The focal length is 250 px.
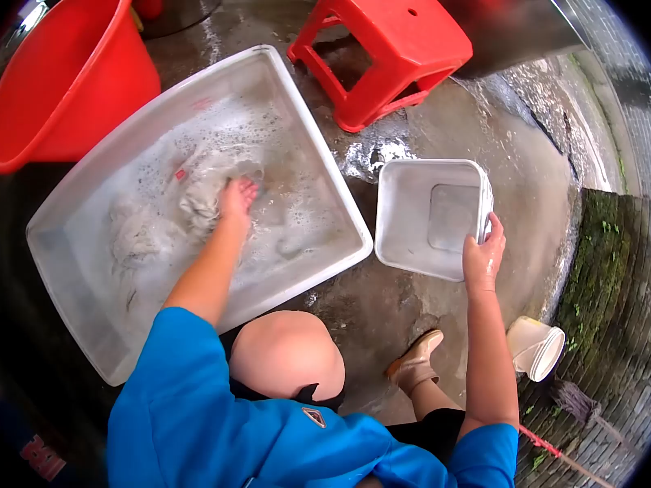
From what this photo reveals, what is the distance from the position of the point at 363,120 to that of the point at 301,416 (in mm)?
581

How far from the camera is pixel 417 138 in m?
0.64

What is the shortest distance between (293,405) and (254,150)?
45.3 cm

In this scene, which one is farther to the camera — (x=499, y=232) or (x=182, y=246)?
(x=182, y=246)

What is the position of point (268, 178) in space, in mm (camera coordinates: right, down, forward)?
(-119, -140, 511)

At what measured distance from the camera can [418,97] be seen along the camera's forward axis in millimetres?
524

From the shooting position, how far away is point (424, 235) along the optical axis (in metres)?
0.65

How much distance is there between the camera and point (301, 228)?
528 mm

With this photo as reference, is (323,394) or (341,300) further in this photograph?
(341,300)

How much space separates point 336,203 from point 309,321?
224 millimetres

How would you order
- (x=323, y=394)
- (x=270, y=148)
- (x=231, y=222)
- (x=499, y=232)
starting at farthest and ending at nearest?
(x=270, y=148) > (x=231, y=222) > (x=499, y=232) > (x=323, y=394)

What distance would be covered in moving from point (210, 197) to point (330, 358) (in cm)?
37.2

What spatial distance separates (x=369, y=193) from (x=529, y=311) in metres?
1.06

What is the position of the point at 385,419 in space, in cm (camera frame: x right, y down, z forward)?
(26.1, 73.8, 84.6)

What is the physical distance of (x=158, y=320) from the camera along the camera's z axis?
268mm

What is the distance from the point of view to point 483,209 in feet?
1.20

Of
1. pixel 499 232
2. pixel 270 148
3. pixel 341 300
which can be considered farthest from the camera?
pixel 341 300

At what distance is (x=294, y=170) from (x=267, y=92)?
18.7 centimetres

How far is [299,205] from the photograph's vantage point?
51.8cm

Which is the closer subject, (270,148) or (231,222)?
(231,222)

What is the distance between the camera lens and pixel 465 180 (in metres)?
0.58

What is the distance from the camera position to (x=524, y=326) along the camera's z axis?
85.0 cm

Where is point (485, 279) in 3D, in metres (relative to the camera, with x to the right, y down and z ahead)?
(0.252, 0.053, 0.332)
